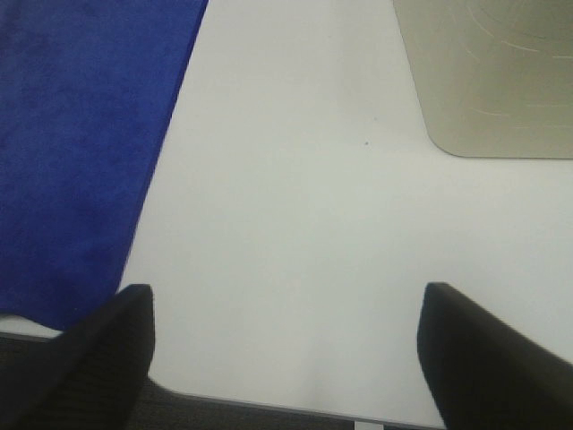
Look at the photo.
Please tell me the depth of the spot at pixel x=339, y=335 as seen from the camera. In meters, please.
about 0.314 meters
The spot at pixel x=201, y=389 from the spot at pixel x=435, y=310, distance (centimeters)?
about 22.3 centimeters
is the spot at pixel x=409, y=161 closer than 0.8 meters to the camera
yes
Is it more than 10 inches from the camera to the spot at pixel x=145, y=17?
yes
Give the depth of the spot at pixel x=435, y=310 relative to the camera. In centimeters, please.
about 11.0 centimeters
